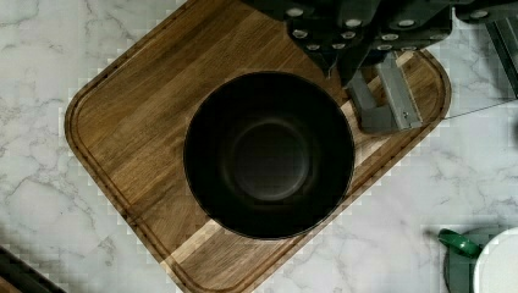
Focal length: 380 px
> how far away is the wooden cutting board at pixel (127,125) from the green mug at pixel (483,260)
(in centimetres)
39.9 cm
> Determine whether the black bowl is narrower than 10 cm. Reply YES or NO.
NO
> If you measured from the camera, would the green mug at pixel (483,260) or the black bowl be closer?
the green mug
